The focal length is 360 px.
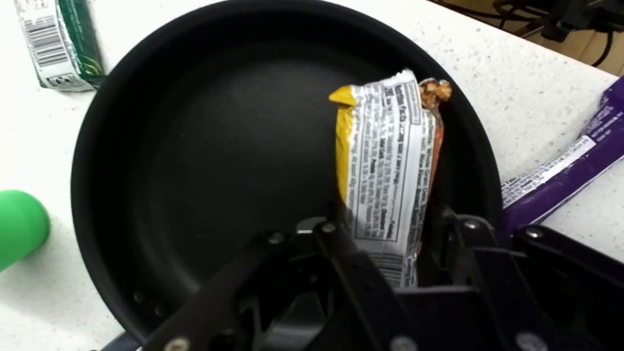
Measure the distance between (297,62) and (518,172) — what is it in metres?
0.184

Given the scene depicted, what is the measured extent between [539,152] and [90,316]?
1.346 feet

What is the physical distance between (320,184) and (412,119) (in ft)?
0.483

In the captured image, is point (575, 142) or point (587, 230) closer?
point (575, 142)

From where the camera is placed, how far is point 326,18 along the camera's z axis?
0.200m

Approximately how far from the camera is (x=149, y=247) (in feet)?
0.952

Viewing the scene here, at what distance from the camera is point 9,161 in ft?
1.000

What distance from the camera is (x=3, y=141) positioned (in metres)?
0.301

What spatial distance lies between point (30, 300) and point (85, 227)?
0.163m

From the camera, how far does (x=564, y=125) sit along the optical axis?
25.6 centimetres

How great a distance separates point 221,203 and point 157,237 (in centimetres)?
6.0

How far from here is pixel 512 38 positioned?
247 mm

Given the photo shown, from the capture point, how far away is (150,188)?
286 mm

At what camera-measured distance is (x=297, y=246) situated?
0.413 feet

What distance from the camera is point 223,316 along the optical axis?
8.6 centimetres

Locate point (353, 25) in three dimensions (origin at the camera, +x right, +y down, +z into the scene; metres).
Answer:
(0.021, -0.081, 0.197)

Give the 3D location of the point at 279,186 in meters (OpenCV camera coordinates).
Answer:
(-0.029, 0.012, 0.283)

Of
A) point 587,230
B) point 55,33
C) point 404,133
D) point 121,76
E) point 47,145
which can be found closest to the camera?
point 404,133

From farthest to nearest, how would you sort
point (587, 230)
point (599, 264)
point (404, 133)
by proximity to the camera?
1. point (587, 230)
2. point (404, 133)
3. point (599, 264)

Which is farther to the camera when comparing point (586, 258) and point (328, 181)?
point (328, 181)

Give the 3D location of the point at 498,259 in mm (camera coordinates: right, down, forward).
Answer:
(49, 24, 96)

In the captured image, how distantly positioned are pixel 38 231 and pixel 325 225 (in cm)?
29.7

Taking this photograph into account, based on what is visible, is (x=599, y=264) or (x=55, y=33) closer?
(x=599, y=264)
